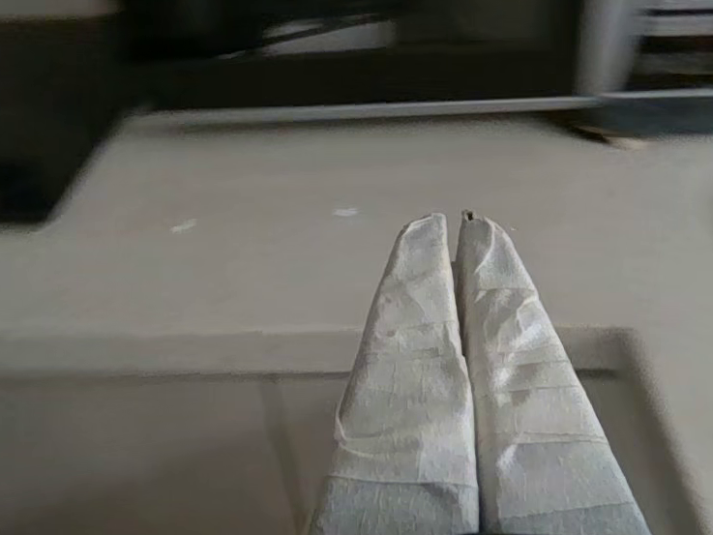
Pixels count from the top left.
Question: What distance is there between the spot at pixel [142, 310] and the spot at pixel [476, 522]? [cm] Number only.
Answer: 34.4

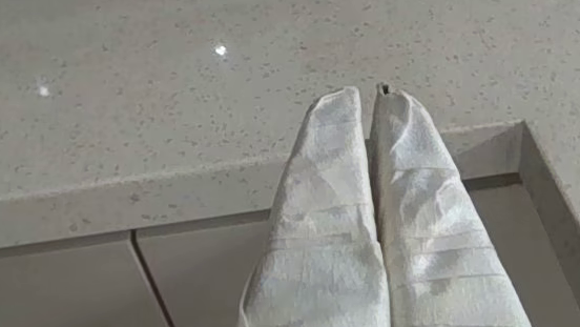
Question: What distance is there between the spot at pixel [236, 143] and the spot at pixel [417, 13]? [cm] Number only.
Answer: 15.2

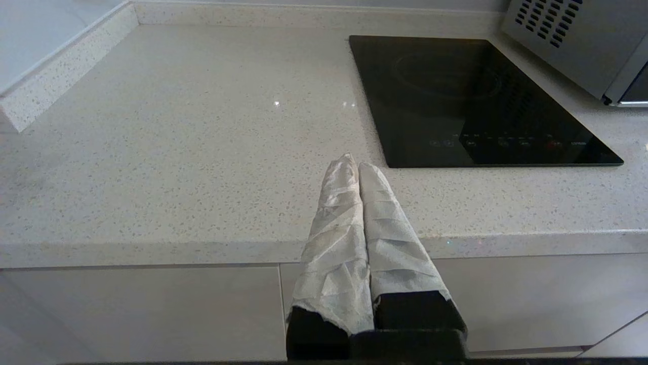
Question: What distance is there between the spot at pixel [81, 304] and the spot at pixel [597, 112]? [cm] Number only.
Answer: 70.1

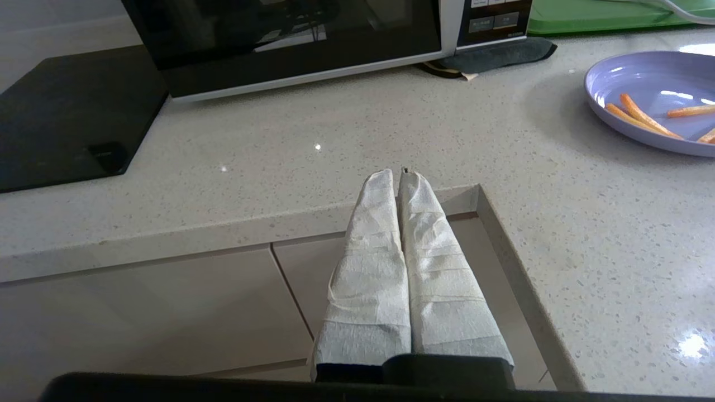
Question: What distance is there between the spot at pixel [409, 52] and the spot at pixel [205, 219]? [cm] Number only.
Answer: 32.3

